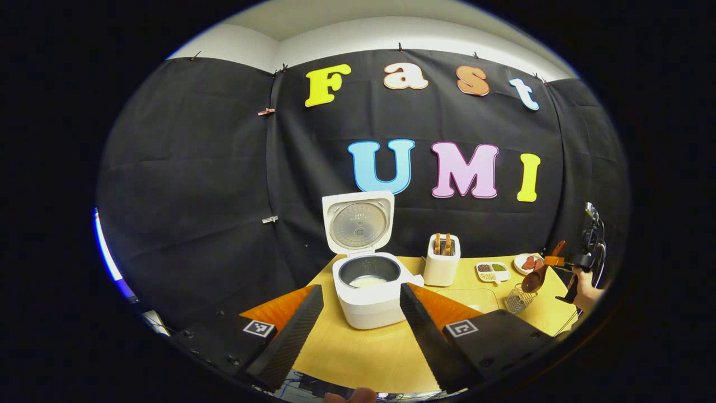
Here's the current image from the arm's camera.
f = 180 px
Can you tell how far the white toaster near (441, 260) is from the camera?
Around 56.6 cm.
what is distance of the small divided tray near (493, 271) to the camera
Around 58.5 cm.
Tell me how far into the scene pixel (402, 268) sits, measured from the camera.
Around 53.5 cm.
